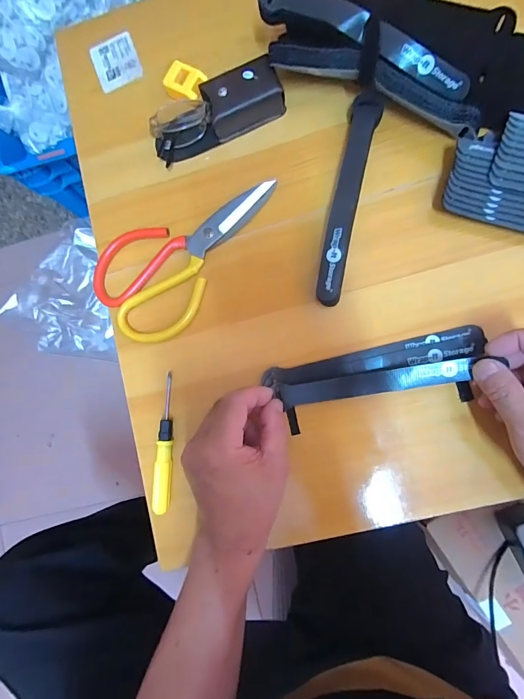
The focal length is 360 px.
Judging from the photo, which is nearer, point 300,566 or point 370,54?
point 370,54

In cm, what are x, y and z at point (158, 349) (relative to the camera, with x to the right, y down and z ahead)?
(-10.5, 0.0, 36.7)

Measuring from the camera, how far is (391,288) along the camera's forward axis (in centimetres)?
34.4

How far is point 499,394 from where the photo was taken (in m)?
0.276

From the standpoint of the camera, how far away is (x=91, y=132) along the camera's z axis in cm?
39.1

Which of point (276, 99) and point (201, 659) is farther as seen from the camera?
point (276, 99)

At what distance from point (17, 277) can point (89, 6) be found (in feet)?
2.157

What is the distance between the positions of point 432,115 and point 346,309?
0.608 feet

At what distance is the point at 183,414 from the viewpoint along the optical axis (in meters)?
0.358

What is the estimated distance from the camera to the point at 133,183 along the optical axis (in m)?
0.385

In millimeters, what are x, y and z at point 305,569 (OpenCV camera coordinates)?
(53, 266, 439)

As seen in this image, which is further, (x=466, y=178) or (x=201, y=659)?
(x=466, y=178)

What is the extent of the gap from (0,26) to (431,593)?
949 millimetres

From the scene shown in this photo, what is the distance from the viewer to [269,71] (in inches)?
13.46

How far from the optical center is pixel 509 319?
1.057 ft

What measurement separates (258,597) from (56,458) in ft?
2.625

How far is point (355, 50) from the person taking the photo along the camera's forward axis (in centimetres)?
31.4

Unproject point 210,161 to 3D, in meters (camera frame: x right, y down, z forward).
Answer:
(-0.055, -0.198, 0.383)

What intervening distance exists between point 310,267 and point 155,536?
0.298 metres

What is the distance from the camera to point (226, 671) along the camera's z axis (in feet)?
0.932

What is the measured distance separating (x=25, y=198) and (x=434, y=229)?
1.052 metres

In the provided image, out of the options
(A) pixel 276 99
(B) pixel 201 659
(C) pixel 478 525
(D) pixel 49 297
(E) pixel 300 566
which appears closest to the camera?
(B) pixel 201 659

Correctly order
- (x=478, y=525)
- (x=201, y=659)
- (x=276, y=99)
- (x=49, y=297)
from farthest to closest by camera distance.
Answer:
1. (x=49, y=297)
2. (x=478, y=525)
3. (x=276, y=99)
4. (x=201, y=659)
